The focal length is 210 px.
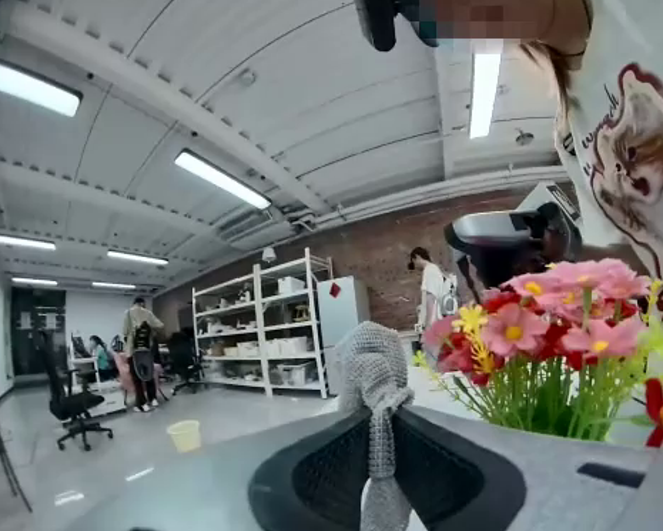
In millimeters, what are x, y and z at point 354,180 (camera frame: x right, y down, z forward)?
(302, -1245, 3107)

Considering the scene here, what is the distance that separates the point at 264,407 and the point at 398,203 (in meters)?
3.389

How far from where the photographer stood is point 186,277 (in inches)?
206.74

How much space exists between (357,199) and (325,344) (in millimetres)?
2355

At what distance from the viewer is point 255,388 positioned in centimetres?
339.1

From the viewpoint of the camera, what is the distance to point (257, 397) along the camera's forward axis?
295.7 centimetres

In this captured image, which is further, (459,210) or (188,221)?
(188,221)

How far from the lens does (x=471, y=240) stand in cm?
16.8

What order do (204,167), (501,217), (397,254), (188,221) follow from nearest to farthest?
(501,217), (204,167), (397,254), (188,221)

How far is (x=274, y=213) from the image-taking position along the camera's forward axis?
347.7 cm

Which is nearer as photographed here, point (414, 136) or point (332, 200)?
point (414, 136)

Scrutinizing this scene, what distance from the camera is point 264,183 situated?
301.6cm

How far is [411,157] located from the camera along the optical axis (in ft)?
8.535

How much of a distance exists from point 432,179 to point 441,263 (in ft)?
4.372

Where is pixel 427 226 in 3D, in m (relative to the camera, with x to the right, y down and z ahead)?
(1.366, -0.609, 2.951)

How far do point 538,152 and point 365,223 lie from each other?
2813 millimetres

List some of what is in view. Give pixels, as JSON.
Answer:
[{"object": "cloth", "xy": [374, 367]}, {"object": "flowers", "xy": [561, 339]}]

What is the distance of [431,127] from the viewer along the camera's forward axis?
2.102 metres
